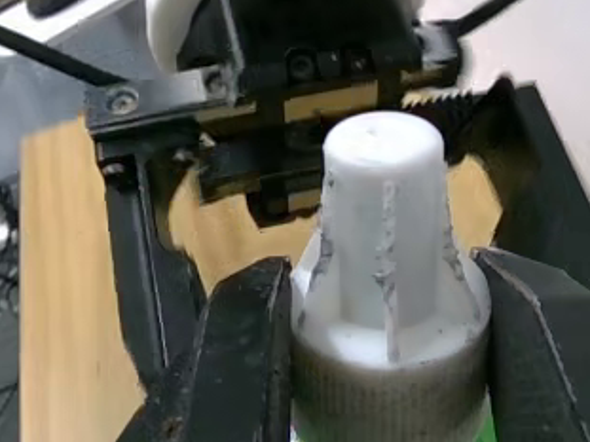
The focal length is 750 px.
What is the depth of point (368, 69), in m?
0.140
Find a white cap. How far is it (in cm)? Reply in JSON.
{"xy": [389, 315], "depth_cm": 8.5}
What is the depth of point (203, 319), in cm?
7.9
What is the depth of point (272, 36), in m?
0.139
